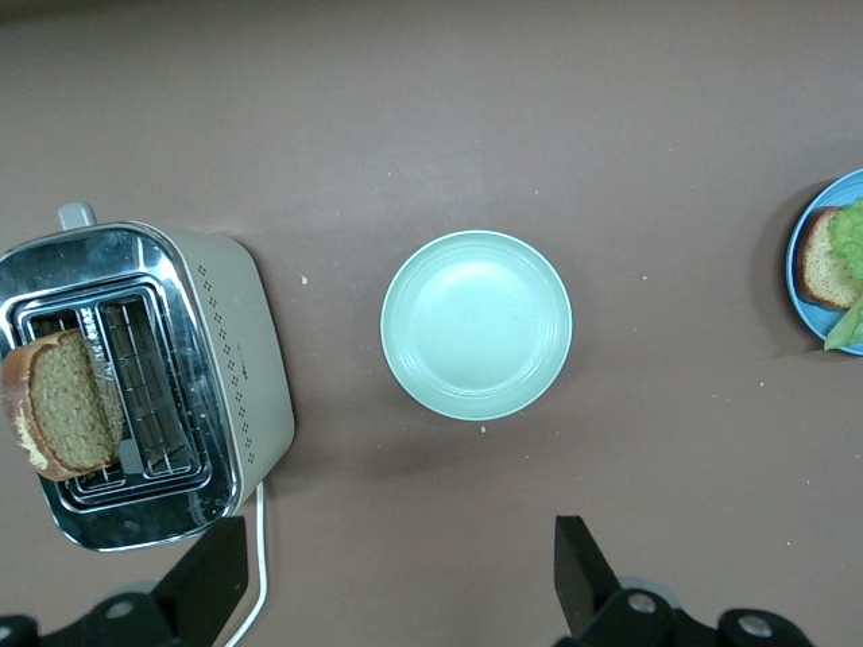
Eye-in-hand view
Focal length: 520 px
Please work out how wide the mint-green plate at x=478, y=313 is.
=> 198 millimetres
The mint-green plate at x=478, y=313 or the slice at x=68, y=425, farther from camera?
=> the mint-green plate
